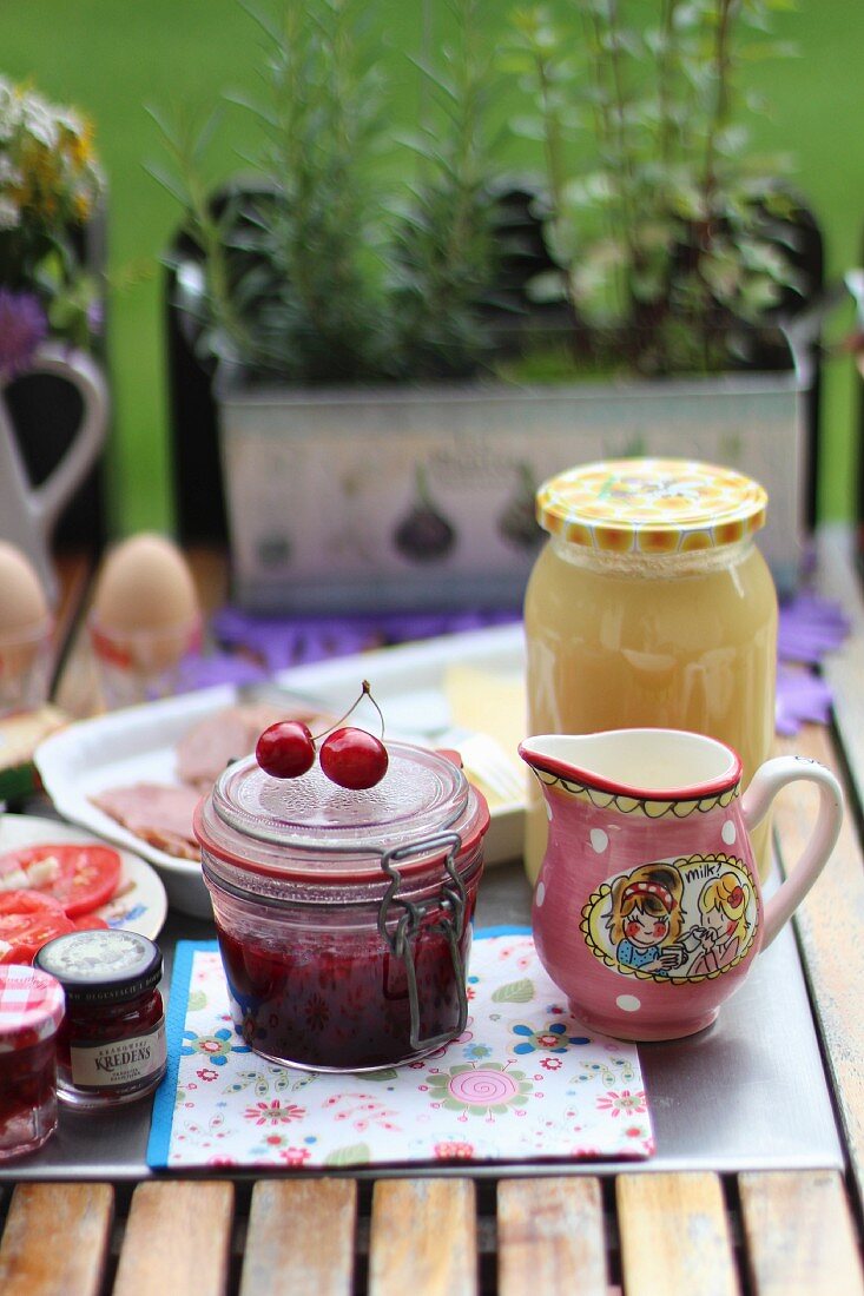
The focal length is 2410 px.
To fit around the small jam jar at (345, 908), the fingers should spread 89 millimetres.
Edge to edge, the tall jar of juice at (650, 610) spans 91 millimetres.
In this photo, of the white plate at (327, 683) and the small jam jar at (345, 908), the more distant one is the white plate.
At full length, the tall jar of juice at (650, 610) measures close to 161 millimetres.
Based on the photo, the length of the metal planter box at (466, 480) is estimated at 292 millimetres.
